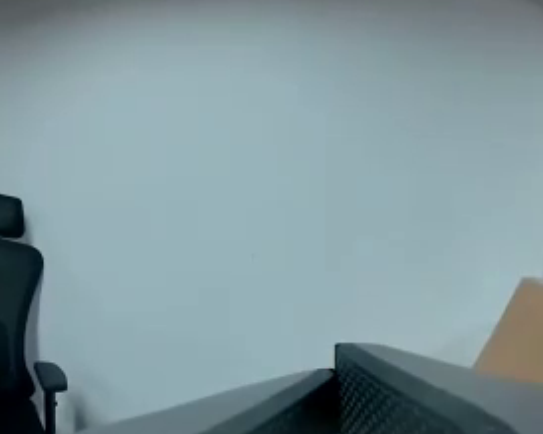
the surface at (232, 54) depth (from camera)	1.08 metres.
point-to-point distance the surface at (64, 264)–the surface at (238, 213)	0.70 metres.
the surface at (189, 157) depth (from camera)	1.04 metres.
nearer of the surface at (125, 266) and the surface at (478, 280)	The surface at (478, 280).
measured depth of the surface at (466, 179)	0.89 metres.
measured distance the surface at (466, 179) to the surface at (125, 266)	1.22 metres.
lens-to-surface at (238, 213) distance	0.99 metres.
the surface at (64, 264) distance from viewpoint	1.04 metres.
